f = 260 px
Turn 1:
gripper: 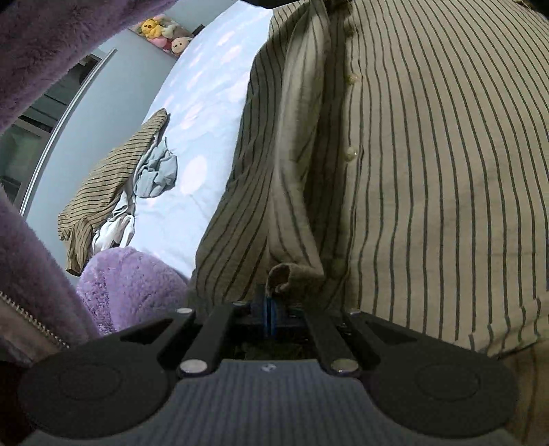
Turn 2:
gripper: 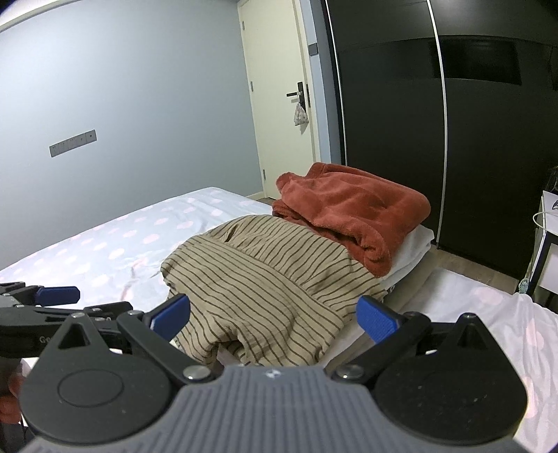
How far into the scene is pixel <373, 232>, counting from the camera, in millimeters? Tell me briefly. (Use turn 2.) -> The camera is 335 millimeters from pixel <373, 232>.
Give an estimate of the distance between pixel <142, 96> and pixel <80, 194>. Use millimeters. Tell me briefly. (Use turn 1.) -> Roughly 1433 millimeters in a straight line.
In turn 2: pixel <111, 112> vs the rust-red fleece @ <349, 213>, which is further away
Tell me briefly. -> Pixel <111, 112> is more distant.
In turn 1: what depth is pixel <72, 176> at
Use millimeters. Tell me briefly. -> It's roughly 1077 millimeters from the lens.
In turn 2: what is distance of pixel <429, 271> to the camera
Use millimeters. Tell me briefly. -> I'd say 480 millimeters.
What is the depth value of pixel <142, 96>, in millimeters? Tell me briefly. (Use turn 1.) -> I'd estimate 1482 millimeters.
